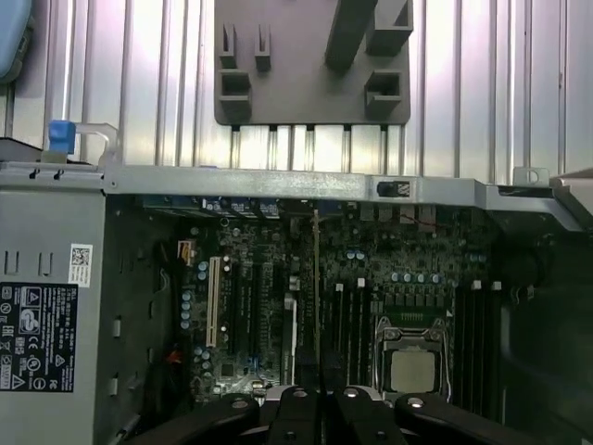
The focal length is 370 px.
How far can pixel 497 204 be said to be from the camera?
0.238 metres

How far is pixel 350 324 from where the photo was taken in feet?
1.199

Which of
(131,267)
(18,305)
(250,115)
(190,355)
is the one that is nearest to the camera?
(18,305)

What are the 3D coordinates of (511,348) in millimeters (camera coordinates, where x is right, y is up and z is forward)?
(212, -119, 356)

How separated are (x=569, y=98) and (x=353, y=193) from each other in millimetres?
344

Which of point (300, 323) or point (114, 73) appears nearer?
point (300, 323)

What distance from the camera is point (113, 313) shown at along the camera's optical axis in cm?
23.8

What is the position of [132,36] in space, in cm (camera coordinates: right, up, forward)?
(-17.6, 20.5, 39.1)

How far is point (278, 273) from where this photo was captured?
1.186ft

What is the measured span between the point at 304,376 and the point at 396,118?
0.322 m

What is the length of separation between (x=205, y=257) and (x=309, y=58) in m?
0.234

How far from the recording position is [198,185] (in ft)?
0.709

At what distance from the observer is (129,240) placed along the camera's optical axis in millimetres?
256

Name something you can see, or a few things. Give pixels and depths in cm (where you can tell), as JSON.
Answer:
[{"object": "ram", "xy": [316, 278]}, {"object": "CPU socket", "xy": [413, 367], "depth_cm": 35.9}]

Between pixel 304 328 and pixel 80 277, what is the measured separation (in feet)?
0.696

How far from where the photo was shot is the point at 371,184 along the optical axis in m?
0.220

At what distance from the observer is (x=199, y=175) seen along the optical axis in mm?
216

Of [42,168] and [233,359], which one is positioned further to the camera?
[233,359]
